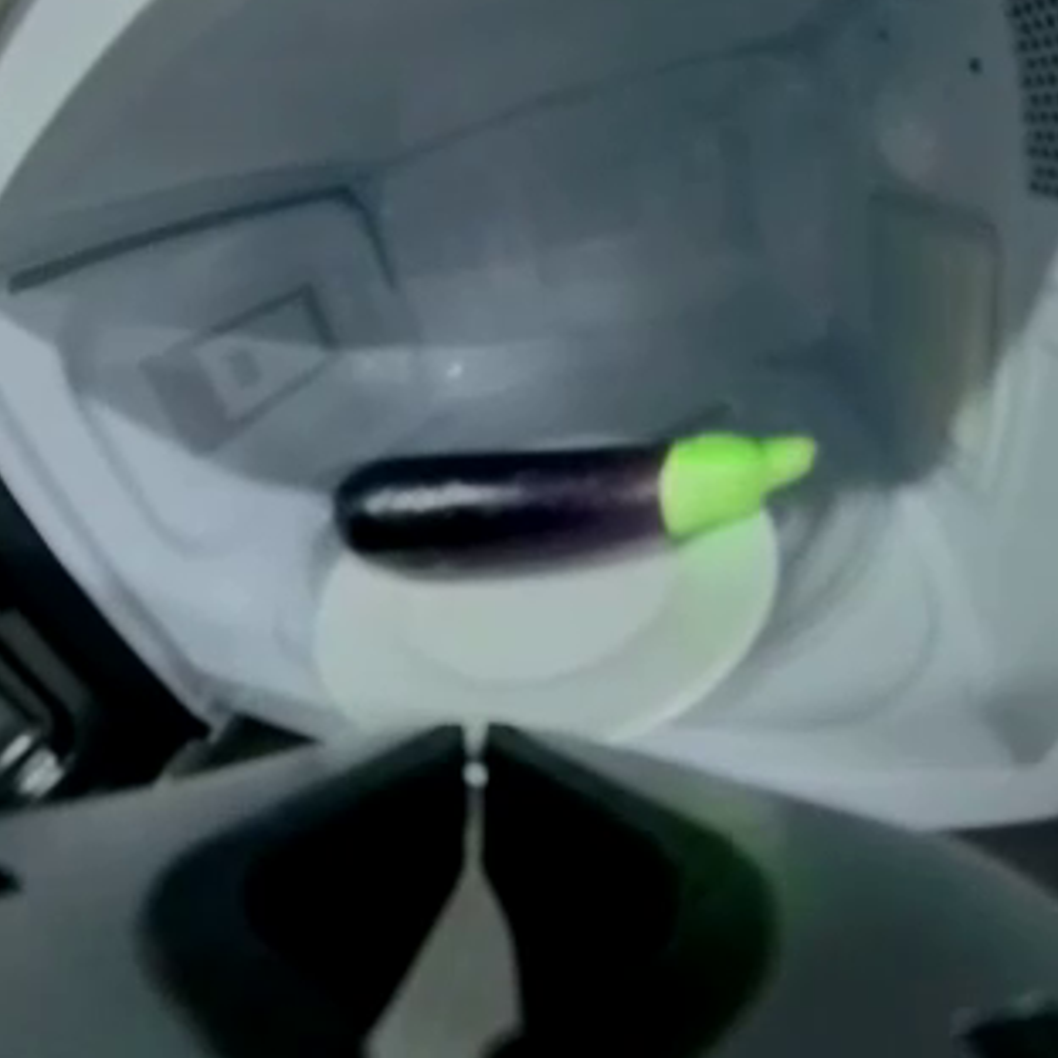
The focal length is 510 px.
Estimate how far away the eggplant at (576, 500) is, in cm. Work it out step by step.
Actual span ~ 3.2 cm
Edges: (573, 448), (581, 553)
Span in the image = sqrt((581 - 573)**2 + (553 - 448)**2) = 105 px
Depth = focal length * actual span / span in the image = 510 * 3.2 / 105 = 15.5 cm
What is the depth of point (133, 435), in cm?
19.3
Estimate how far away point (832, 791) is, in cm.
9.6
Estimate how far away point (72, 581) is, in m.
0.17
